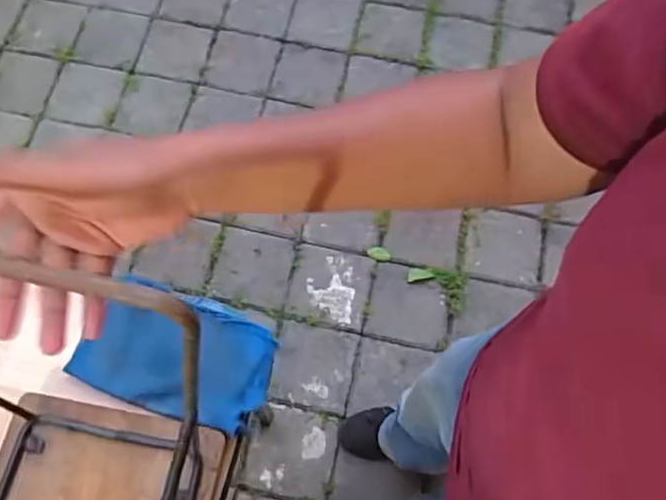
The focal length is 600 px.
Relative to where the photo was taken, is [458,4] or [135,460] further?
[458,4]

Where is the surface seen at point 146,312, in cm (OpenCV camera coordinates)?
(-23.8, 8.0, 74.8)

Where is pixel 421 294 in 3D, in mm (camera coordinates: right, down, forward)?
(234, 120, 1599)

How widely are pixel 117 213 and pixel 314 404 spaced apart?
1.220 meters

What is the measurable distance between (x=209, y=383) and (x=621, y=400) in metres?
0.535

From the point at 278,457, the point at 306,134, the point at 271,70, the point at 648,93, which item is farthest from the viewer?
the point at 271,70

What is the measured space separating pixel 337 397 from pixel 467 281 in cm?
46.8

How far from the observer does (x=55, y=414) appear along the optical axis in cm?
68.1

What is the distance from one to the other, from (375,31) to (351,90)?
0.191 m

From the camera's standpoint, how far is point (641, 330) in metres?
0.257

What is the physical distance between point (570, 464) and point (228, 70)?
1.734 meters

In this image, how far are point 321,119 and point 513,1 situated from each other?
1.835 m

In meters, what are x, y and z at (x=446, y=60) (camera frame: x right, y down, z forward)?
(0.355, -0.597, 1.896)

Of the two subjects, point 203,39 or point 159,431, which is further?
point 203,39

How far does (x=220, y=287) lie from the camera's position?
1557 millimetres

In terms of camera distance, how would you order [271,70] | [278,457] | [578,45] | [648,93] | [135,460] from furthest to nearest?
[271,70] → [278,457] → [135,460] → [578,45] → [648,93]

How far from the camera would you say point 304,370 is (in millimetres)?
1512

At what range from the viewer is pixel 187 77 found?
1880 millimetres

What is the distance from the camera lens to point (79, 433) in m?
0.687

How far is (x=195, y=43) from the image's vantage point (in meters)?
1.925

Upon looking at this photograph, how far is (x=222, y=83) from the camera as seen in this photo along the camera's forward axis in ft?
6.006

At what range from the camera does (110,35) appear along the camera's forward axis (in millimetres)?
1915

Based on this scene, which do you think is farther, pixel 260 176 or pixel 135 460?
pixel 135 460
